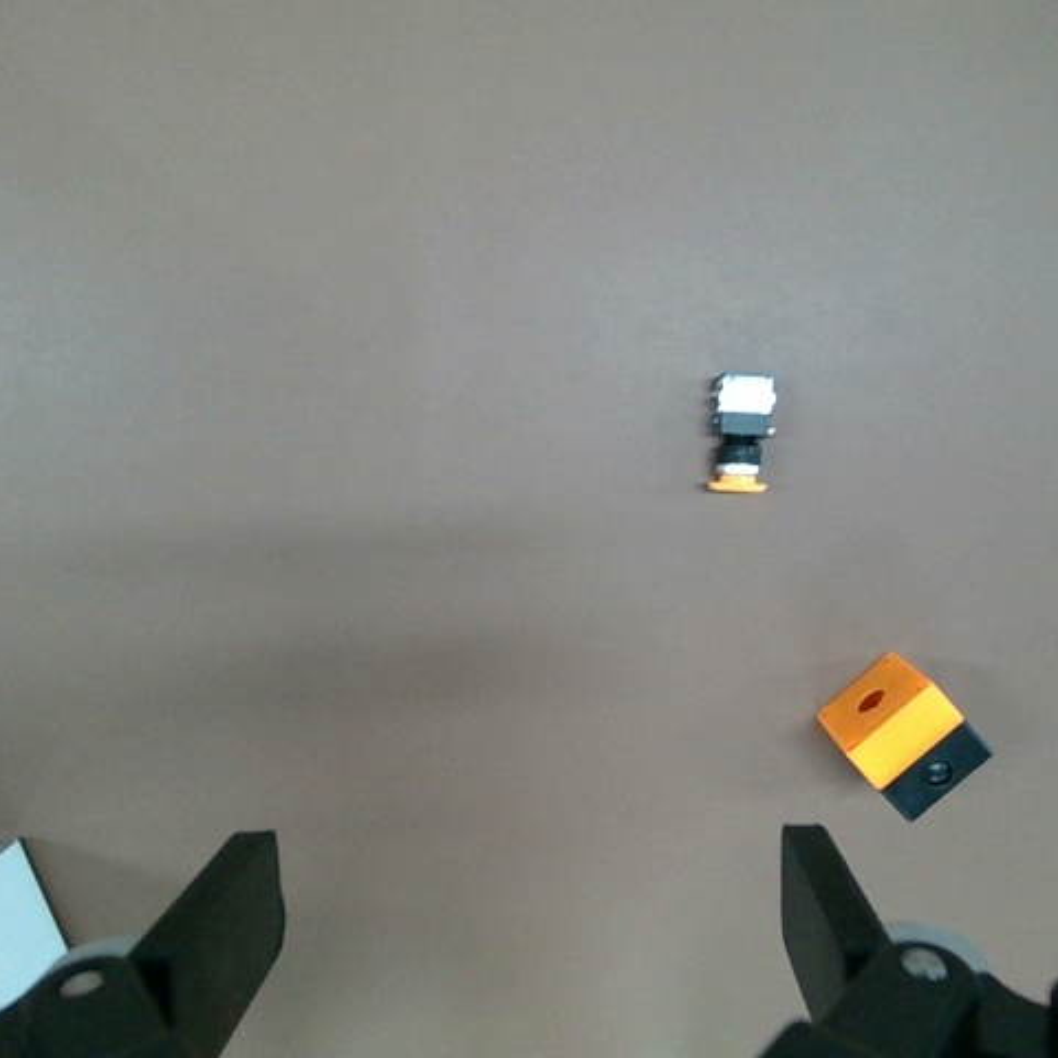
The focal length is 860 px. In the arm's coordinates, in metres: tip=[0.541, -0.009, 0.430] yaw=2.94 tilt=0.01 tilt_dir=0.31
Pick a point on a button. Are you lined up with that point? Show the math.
Button: pixel (741, 435)
Spot straight below the gripper: (573, 542)
Error right in the picture ≈ 0.112 m
Error up in the picture ≈ 0.073 m
Picture right, in the arm's axes = (cos(yaw), sin(yaw)) = (cos(2.94), sin(2.94)) = (-0.980, 0.200)
Picture up, in the arm's axes = (-sin(yaw), cos(yaw)) = (-0.200, -0.980)
Move = error right × picture right + error up × picture up = 0.112 × (-0.980, 0.200) + 0.073 × (-0.200, -0.980) = (-0.124, -0.049) m
Target = tip + move = (0.541, -0.009) + (-0.124, -0.049) = (0.417, -0.058) m
Distance to move = √((-0.124)² + (-0.049)²) = 0.133 m
Lined up (within 0.02 m)? 0.133 ≥ 0.02, so no
